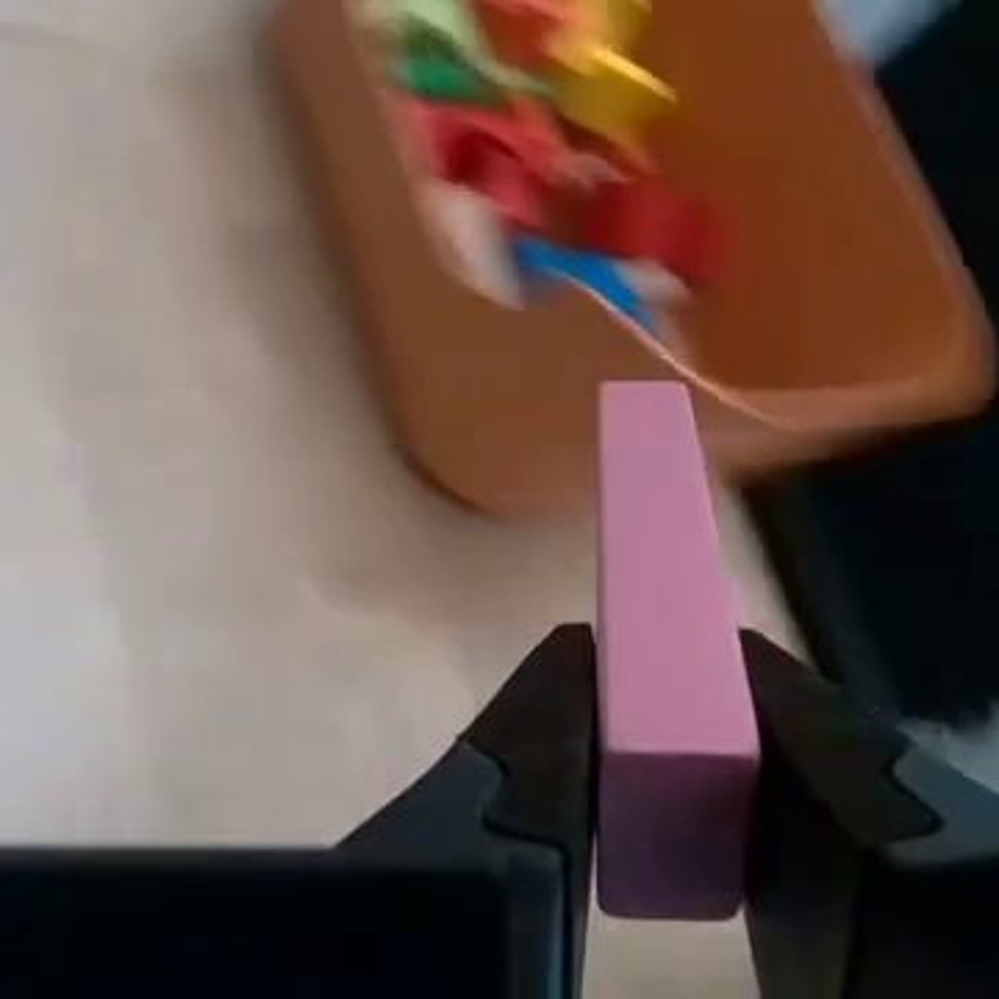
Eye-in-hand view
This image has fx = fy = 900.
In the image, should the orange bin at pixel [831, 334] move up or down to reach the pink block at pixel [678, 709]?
Down.
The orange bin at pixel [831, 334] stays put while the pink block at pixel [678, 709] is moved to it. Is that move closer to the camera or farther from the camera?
Farther.
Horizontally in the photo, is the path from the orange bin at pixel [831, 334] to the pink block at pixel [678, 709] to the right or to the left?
Left.
